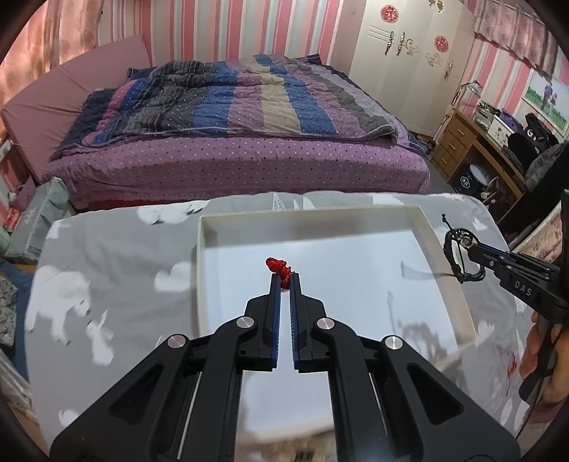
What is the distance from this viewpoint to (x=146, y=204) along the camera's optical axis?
91.0 cm

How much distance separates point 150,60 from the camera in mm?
1663

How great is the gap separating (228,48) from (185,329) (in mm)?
2737

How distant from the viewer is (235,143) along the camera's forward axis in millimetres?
858

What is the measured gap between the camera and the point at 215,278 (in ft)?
0.768

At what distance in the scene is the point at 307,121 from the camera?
928mm

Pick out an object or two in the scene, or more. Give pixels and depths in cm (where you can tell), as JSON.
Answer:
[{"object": "shallow white rectangular tray", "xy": [445, 267], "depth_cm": 25.9}, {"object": "small red knotted cord charm", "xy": [279, 267]}]

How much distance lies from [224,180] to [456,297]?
898 millimetres

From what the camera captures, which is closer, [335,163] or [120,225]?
[120,225]

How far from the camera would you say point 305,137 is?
0.917 metres

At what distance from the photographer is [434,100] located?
6.368 feet

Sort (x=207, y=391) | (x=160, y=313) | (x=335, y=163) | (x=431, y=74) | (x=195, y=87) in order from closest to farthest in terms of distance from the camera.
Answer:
(x=207, y=391) < (x=160, y=313) < (x=335, y=163) < (x=195, y=87) < (x=431, y=74)

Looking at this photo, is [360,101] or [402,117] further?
[402,117]

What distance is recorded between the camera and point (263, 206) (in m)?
0.302

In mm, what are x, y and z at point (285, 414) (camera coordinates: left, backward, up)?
(-1, -156, -183)

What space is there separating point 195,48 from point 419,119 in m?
2.881

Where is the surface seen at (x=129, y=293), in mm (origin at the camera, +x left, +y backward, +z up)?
(180, -201, -78)

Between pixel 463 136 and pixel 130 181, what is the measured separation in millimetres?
2723
